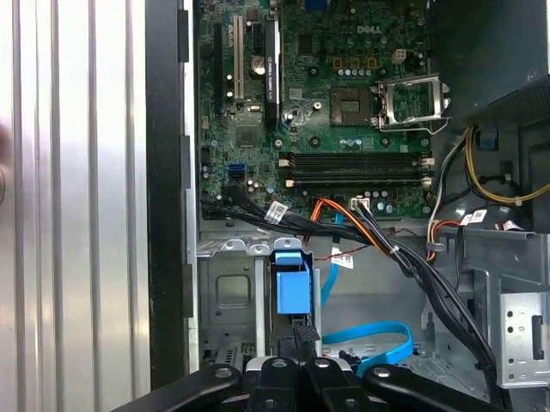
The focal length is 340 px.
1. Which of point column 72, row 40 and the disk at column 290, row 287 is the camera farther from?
That's point column 72, row 40.
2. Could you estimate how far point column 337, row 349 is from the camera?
Point column 337, row 349 sits about 363 mm away.
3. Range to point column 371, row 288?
376 mm or so.
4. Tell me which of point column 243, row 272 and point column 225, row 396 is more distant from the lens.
Point column 243, row 272 is more distant.
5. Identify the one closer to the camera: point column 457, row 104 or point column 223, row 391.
Point column 223, row 391 is in front.
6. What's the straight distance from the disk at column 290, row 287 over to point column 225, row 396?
115 mm
